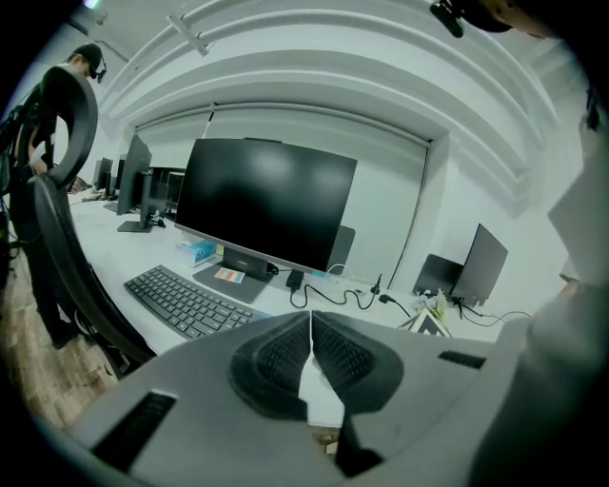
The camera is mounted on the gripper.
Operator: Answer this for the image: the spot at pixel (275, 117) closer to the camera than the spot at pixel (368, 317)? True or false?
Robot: false
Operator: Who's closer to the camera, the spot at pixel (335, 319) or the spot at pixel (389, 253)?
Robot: the spot at pixel (335, 319)
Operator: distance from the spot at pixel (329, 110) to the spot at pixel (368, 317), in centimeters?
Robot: approximately 116.1 cm
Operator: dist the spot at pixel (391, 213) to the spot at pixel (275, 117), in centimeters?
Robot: approximately 104.7 cm
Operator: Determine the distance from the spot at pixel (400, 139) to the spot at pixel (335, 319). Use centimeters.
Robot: approximately 117.3 cm
